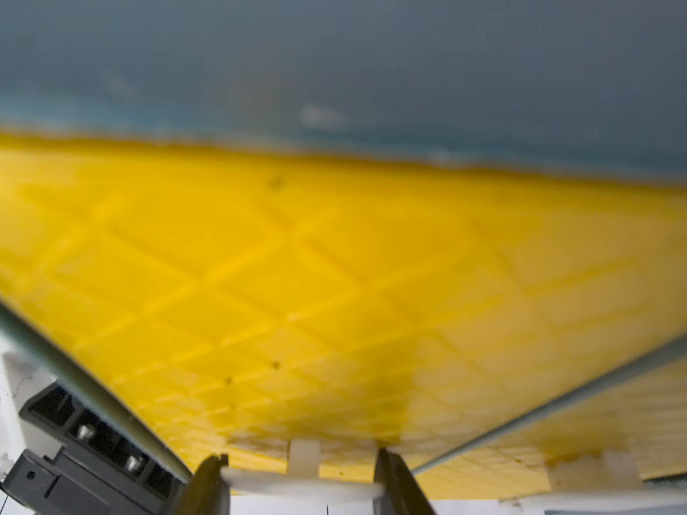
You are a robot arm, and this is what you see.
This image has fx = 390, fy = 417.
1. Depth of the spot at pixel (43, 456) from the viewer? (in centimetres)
14.3 cm.
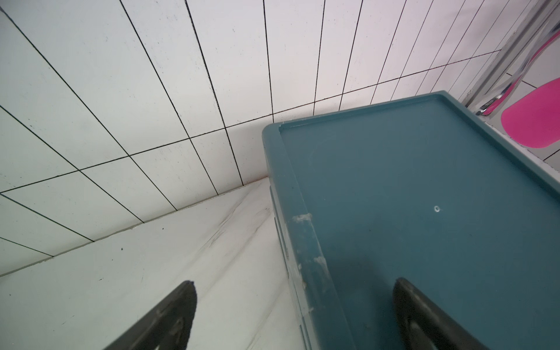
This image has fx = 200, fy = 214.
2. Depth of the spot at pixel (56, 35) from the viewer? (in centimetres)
16.8 cm.
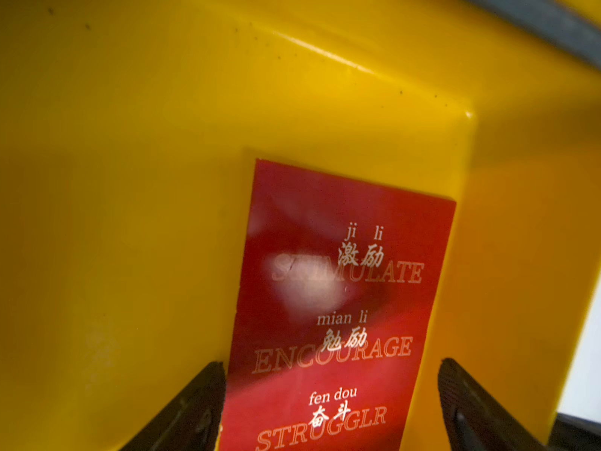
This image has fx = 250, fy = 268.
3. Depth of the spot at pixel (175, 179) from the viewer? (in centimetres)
8.6 cm.
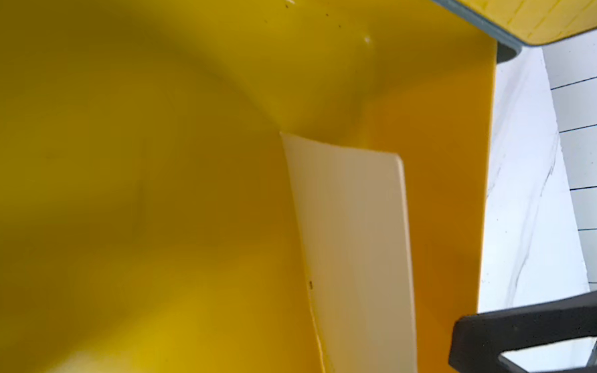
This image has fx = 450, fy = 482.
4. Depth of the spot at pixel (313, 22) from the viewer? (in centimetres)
16.7 cm.
